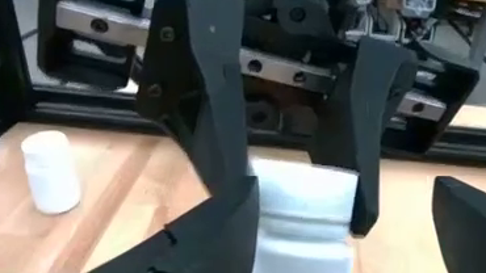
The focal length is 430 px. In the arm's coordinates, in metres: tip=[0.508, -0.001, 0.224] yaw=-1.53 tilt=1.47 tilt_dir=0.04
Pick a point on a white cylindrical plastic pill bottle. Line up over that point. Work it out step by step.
White cylindrical plastic pill bottle: pixel (298, 250)
Where the gripper would land: (337, 231)
Offset right in the picture ≈ -0.010 m
Offset up in the picture ≈ -0.004 m
Picture right, in the arm's axes = (cos(yaw), sin(yaw)) = (cos(-1.53), sin(-1.53)) = (0.041, -0.999)
Picture up, in the arm's axes = (-sin(yaw), cos(yaw)) = (0.999, 0.041)
Move = offset right × picture right + offset up × picture up = -0.010 × (0.041, -0.999) + (-0.004) × (0.999, 0.041) = (-0.004, 0.010) m
New position = tip + move = (0.508, -0.001) + (-0.004, 0.010) = (0.504, 0.009) m
Length of the move = √((-0.004)² + 0.010²) = 0.011 m
Lined up before the move (within 0.02 m)? 0.011 < 0.02, so yes
